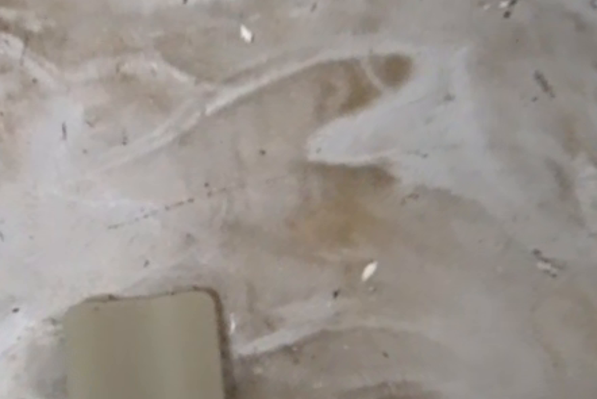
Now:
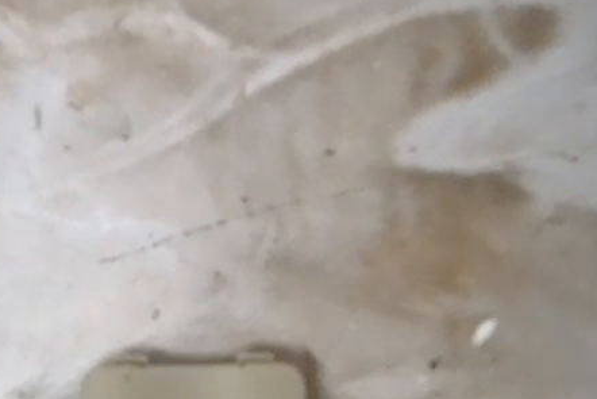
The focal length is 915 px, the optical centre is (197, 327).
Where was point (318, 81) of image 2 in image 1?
[253, 105]
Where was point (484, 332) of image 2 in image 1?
[368, 271]
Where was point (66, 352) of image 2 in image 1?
[84, 290]
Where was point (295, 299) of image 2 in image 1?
[241, 251]
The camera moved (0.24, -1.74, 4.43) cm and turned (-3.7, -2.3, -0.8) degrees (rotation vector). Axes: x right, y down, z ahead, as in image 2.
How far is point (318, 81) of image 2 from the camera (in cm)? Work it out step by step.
In image 1: (253, 105)
Lens distortion: small, but non-square pixels can throw off triangulation
Depth by eye ≈ 9.7 cm
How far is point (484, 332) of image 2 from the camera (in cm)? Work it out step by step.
In image 1: (368, 271)
Lens distortion: small
Without the rotation = (368, 271) rotated by (3.7, 2.3, 0.8) degrees = (409, 213)
Disparity in y = 213 − 332 = -119 px
Pixels from centre = 213 − 327 = -114 px
Depth = (focal length × move down − pixels from centre × move ahead) ÷ disparity = (915 × (-1.74) − (-114) × 4.43) ÷ (-119) = (-1592.1 − (-505.02)) ÷ (-119) = -1087.08 ÷ (-119) = 9.1 cm
